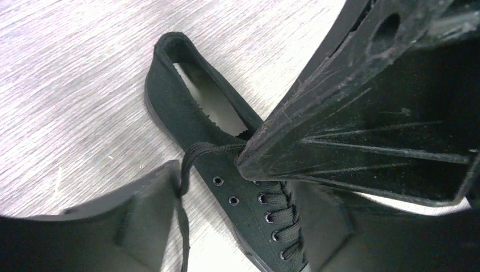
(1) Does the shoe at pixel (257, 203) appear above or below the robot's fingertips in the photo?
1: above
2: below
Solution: 2
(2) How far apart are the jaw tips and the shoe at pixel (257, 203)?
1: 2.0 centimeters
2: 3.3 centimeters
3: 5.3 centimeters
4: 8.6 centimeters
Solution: 3
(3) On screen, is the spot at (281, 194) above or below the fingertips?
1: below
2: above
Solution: 1
